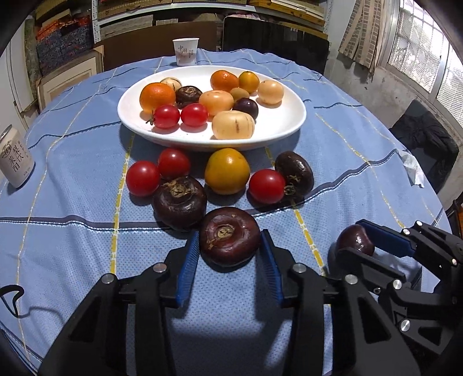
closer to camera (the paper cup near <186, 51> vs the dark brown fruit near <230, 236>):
The dark brown fruit.
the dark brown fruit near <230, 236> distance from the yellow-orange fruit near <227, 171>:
2 inches.
